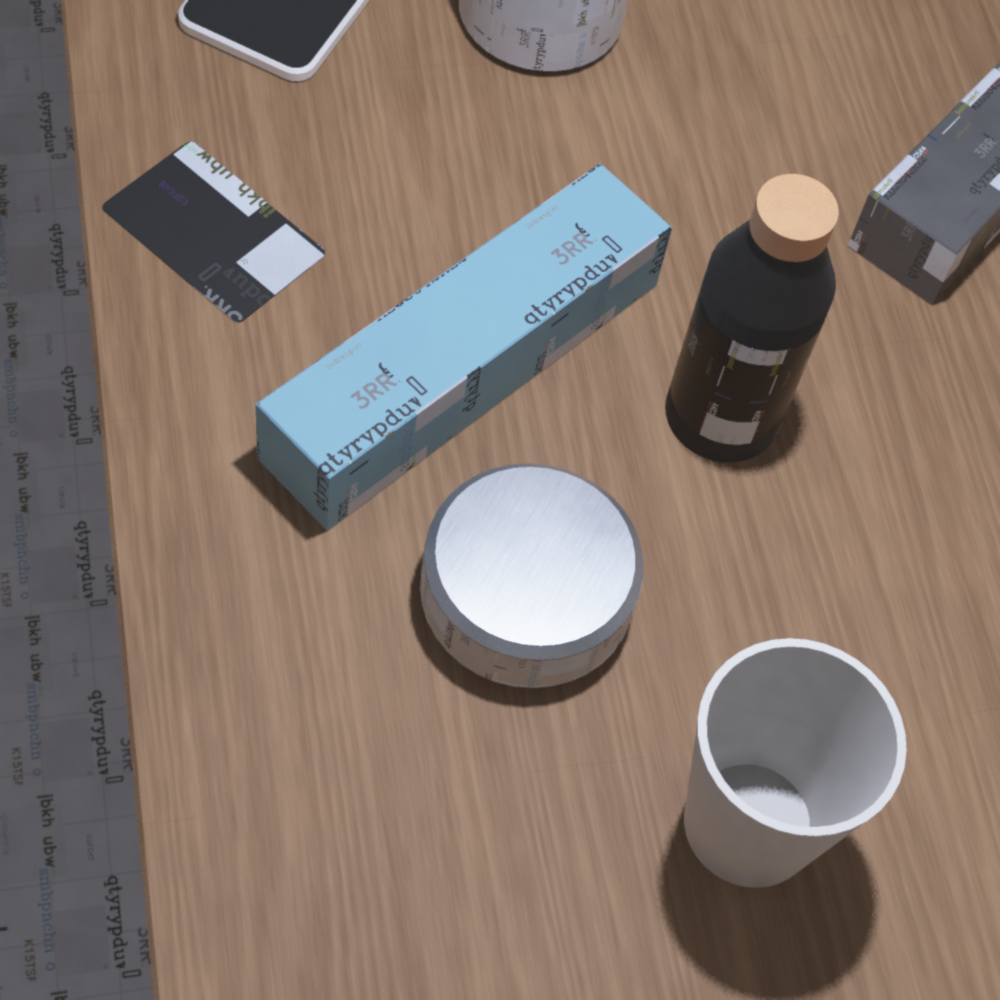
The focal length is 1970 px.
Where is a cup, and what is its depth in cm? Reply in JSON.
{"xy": [788, 759], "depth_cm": 74.4}
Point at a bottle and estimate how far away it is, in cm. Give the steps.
Location: (755, 323)
Edge pixels: (697, 297), (817, 337)
Span in the image = sqrt((817 - 697)^2 + (337 - 297)^2) = 126 px
True span: about 4.9 cm
Distance = focal length * true span / span in the image = 1970 * 4.9 / 126 = 76.6 cm
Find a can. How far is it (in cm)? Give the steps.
Location: (530, 575)
Edge pixels: (503, 684), (557, 467)
Span in the image = sqrt((557 - 503)^2 + (684 - 467)^2) = 224 px
True span: about 8.8 cm
Distance = focal length * true span / span in the image = 1970 * 8.8 / 224 = 77.4 cm
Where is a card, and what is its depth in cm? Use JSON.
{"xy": [214, 231], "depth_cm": 85.7}
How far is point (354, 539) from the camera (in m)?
0.791
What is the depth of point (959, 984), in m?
0.724
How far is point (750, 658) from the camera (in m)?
0.685
